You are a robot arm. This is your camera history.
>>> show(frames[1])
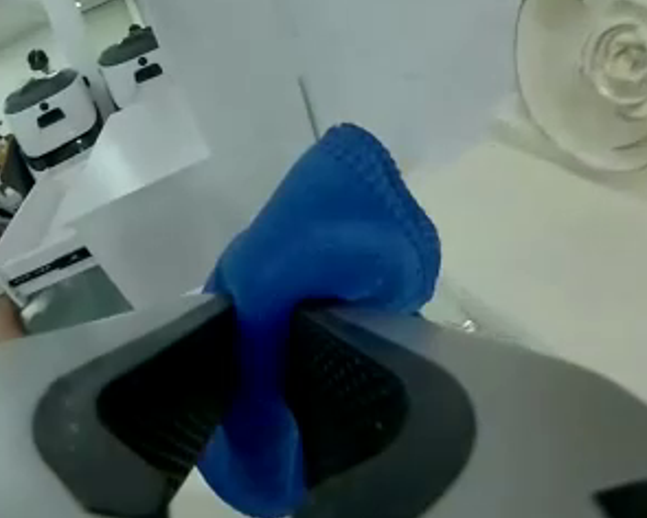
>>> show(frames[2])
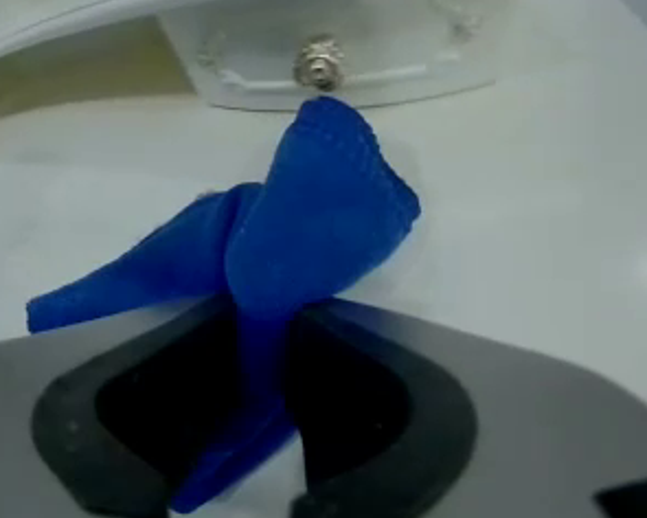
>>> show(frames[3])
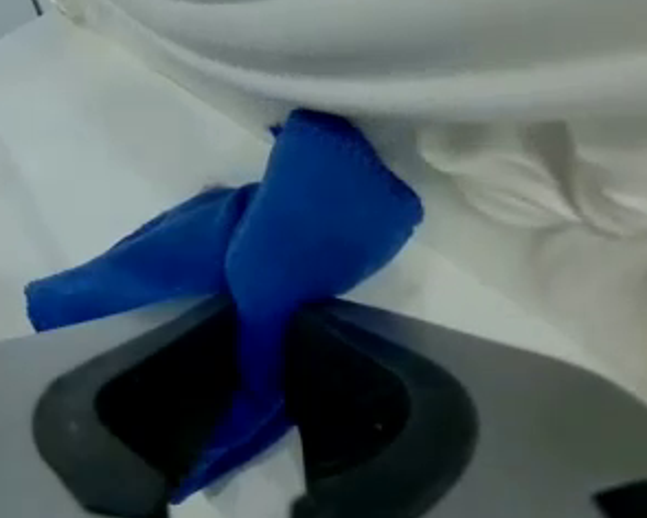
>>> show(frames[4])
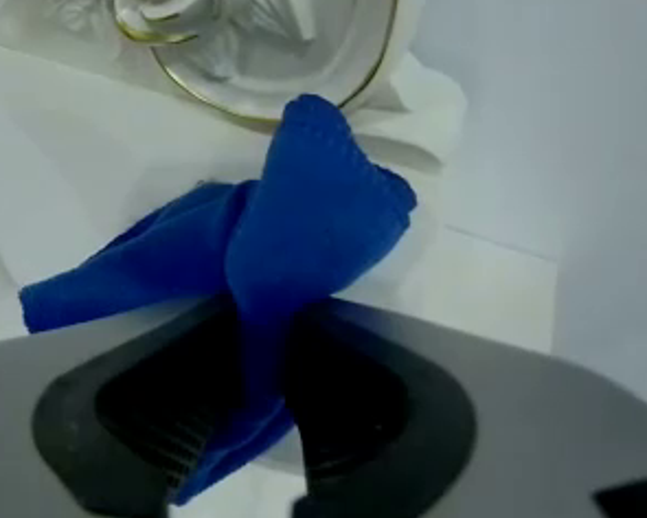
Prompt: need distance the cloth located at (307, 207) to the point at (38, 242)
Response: 157 mm

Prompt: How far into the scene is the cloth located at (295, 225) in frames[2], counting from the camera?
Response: 104 mm

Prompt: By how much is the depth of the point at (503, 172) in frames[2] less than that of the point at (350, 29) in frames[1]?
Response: 264 mm

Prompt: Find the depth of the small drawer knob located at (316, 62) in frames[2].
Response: 124 mm

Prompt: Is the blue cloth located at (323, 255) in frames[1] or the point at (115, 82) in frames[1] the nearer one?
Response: the blue cloth located at (323, 255) in frames[1]

